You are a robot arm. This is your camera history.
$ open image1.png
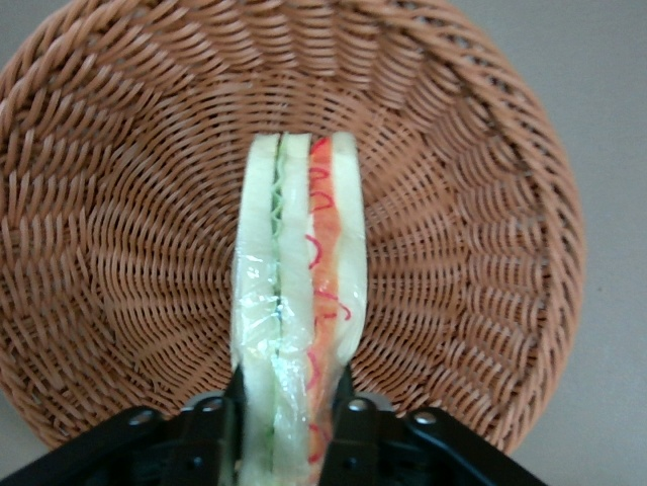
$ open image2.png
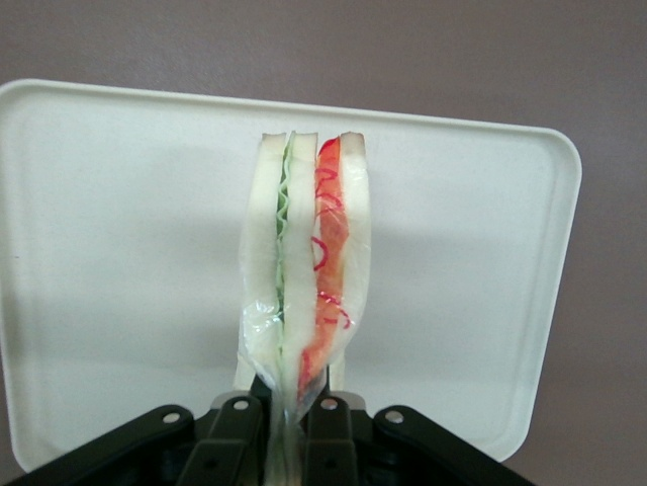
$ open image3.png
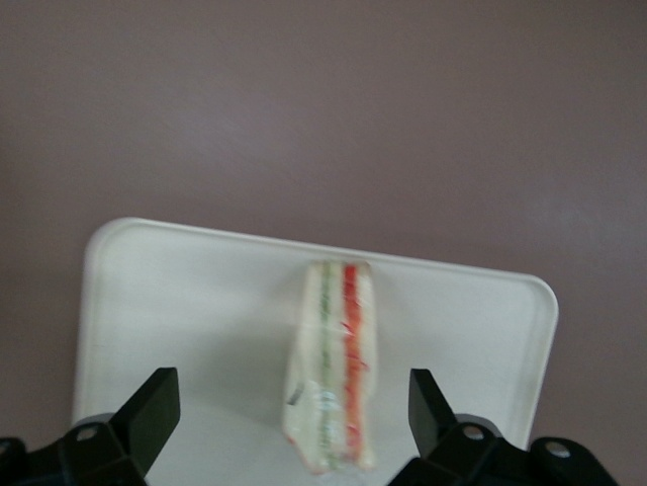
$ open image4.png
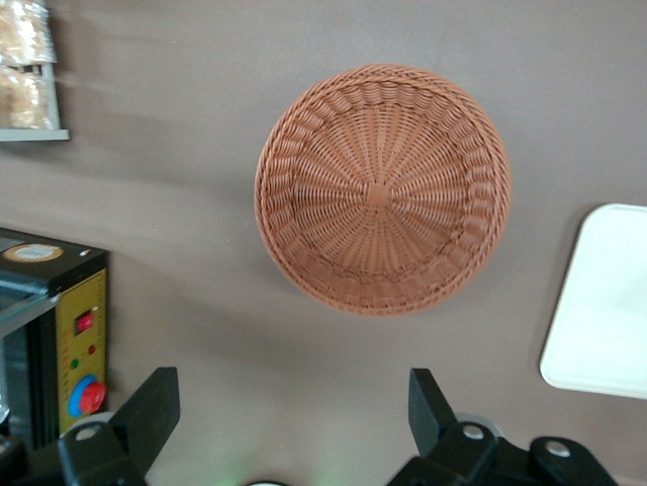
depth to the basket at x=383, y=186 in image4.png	0.482 meters
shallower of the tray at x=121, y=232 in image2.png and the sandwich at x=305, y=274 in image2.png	the sandwich
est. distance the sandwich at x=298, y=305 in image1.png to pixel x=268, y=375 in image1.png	0.025 meters
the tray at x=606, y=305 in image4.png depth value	0.521 meters
